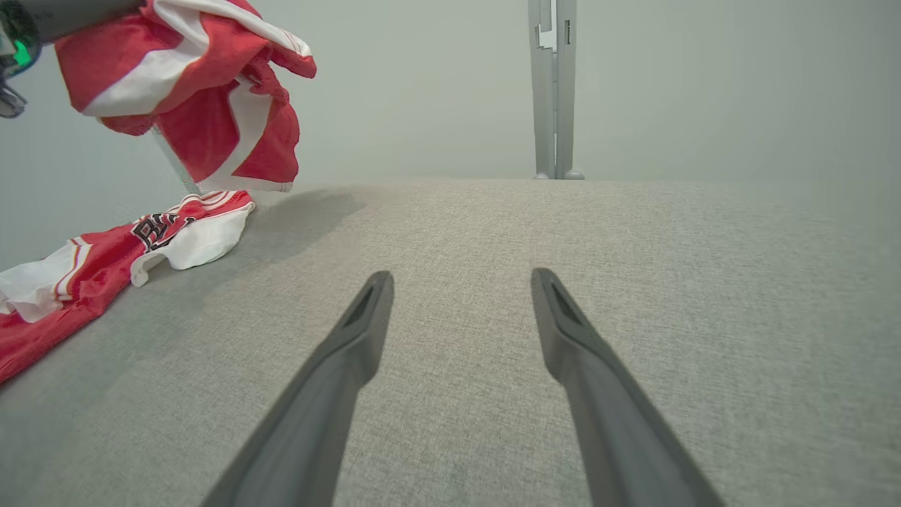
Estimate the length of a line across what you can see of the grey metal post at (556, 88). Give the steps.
Physical size ≈ 7.5 cm
Endpoints: (532, 90), (575, 88)
Apparent size = √((575 − 532)² + (90 − 88)²) = 43 px
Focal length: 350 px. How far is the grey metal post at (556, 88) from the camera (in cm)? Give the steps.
Distance from the camera = focal length × physical size ÷ apparent size = 350 × 7.5 ÷ 43 = 61.0 cm
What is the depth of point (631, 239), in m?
0.264
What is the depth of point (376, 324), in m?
0.088
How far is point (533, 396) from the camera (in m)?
0.174
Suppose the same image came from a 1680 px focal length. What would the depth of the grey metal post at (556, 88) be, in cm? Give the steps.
Distance from the camera = focal length × physical size ÷ apparent size = 1680 × 7.5 ÷ 43 = 293.0 cm
